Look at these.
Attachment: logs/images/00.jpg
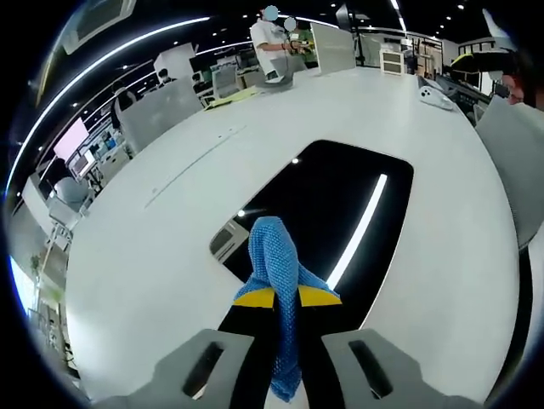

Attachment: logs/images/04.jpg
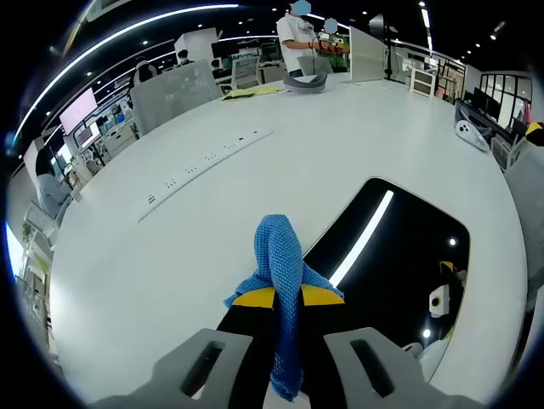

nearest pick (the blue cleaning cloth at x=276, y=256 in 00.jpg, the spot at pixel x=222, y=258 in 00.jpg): blue cleaning cloth at x=276, y=256 in 00.jpg
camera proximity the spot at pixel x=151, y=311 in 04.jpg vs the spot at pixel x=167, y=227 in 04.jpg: spot at pixel x=151, y=311 in 04.jpg
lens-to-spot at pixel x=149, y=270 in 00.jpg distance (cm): 17.2
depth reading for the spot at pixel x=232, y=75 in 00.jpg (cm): 200.8
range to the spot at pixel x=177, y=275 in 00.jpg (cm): 16.3
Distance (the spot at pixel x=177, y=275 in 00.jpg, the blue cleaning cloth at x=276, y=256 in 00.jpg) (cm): 12.8
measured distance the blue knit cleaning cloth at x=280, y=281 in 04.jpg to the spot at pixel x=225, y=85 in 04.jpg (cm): 280.6
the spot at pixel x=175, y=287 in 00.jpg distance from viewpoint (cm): 15.3
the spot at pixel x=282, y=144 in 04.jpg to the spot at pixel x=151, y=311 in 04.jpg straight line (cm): 30.4
